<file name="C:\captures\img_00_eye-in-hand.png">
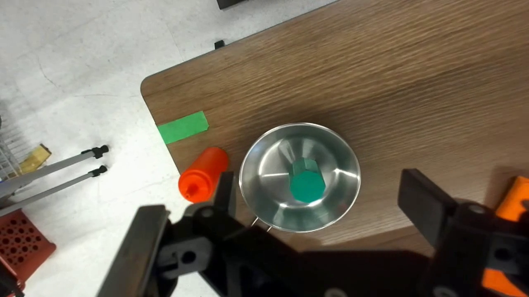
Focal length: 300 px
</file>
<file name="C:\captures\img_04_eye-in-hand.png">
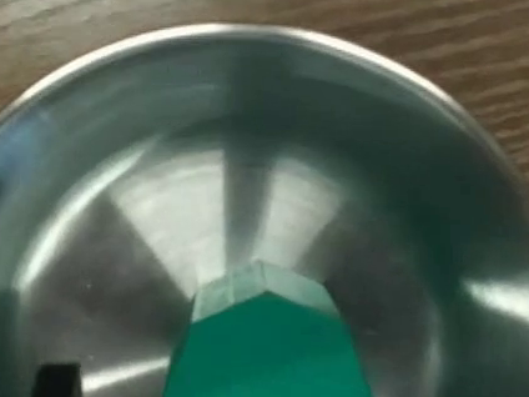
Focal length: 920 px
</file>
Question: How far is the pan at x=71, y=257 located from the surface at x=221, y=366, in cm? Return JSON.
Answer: {"result_cm": 5.7}

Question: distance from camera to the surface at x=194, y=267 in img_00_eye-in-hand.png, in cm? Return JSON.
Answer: {"result_cm": 11.6}

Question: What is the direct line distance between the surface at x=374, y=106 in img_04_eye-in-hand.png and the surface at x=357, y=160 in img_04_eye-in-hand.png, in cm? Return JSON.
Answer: {"result_cm": 1.6}

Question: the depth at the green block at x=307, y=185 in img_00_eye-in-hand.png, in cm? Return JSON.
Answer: {"result_cm": 32.8}

